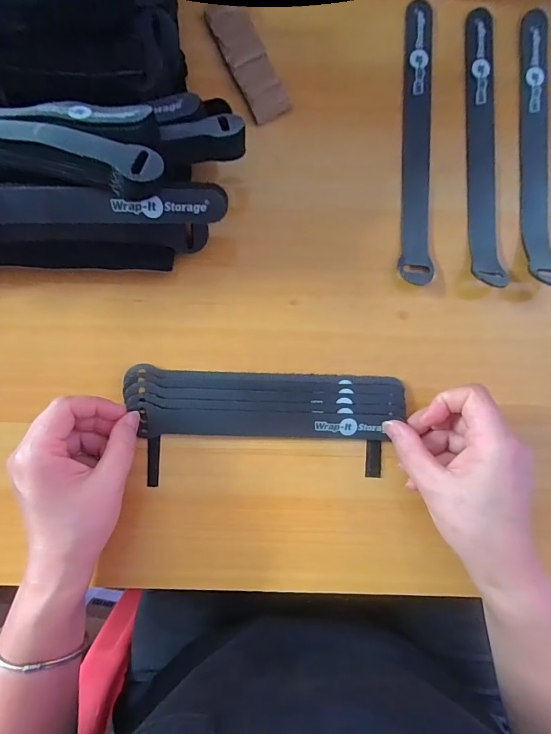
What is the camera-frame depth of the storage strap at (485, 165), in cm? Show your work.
Opposite edges: (473, 9), (490, 286)
Actual size across the line of sight ≈ 20.1 cm
Apparent size = sqrt((490 - 473)^2 + (286 - 9)^2) = 278 px
Focal length ≈ 400 px
Depth = focal length * actual size / apparent size = 400 * 20.1 / 278 = 28.9 cm
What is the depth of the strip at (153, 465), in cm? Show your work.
Opposite edges: (153, 437), (153, 487)
Actual size across the line of sight ≈ 3.7 cm
Apparent size = 487 - 437 = 50 px
Depth = focal length * actual size / apparent size = 400 * 3.7 / 50 = 29.6 cm
